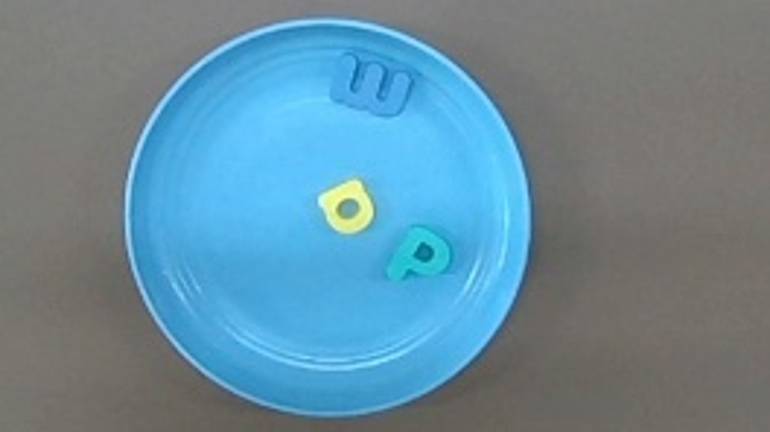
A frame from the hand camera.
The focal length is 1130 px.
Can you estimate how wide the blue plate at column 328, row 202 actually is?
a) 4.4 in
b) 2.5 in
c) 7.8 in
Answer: c
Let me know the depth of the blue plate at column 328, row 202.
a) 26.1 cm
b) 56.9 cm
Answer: b
